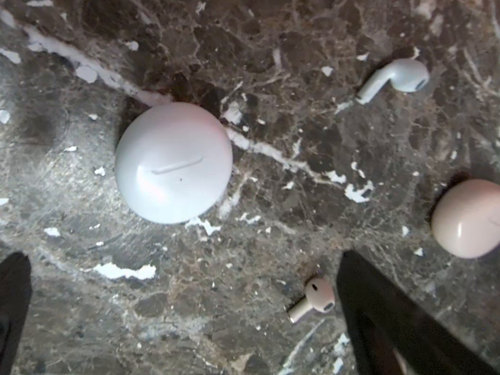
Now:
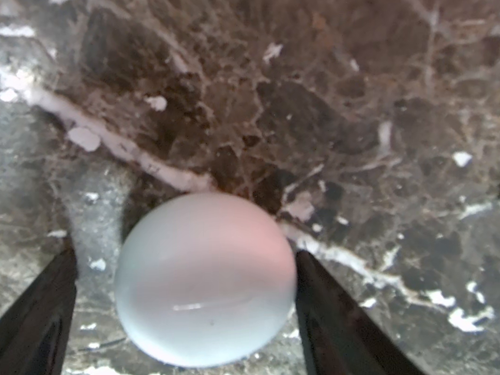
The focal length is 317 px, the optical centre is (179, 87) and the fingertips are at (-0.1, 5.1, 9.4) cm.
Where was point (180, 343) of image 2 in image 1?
[162, 196]
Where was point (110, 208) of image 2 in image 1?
[106, 125]
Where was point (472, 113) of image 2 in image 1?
[326, 40]
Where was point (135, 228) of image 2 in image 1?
[123, 135]
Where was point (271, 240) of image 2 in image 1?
[212, 124]
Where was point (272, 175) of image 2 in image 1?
[211, 91]
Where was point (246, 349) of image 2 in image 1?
[204, 199]
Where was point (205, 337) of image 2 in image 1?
[178, 190]
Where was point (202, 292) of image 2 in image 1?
[172, 157]
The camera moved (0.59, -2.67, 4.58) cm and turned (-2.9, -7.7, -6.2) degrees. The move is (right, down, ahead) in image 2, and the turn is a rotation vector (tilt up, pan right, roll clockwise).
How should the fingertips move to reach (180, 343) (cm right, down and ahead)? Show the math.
In image 1: (162, 196)
Lens distortion: small
Corrected for the turn = (162, 196) rotated by (2.9, 7.7, 6.2) degrees = (194, 178)
Parallax in y = 178 - 343 = -165 px
Pixels from centre = 178 - 87 = 91 px
Depth = (focal length * move down - pixels from centre * move ahead) / parallax = (317 * (-2.67) - 91 * 4.58) / (-165) = (-846.39 - 416.78) / (-165) = -1263.17 / (-165) = 7.7 cm
Right of the camera: about 0.0 cm
Down from the camera: about 5.8 cm
From the fingertips = (right, down, depth) - fingertips = (0.0, 5.8, 7.7) - (-0.1, 5.1, 9.4) = (0.1, 0.7, -1.7) cm
Is that point where the fingertips would close? yes
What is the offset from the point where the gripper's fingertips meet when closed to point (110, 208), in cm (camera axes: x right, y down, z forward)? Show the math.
In image 1: (106, 125)
Lens distortion: small
Corrected for the turn = (106, 125) rotated by (2.9, 7.7, 6.2) degrees = (147, 103)
Parallax in y = 103 - 208 = -105 px
Pixels from centre = 103 - 87 = 16 px
Depth = (focal length * move down - pixels from centre * move ahead) / parallax = (317 * (-2.67) - 16 * 4.58) / (-105) = (-846.39 - 73.28) / (-105) = -919.67 / (-105) = 8.8 cm
Right of the camera: about -1.9 cm
Down from the camera: about 3.1 cm
From the fingertips = (right, down, depth) - fingertips = (-1.9, 3.1, 8.8) - (-0.1, 5.1, 9.4) = (-1.8, -2.0, -0.6) cm
Is that point where the fingertips would close? no
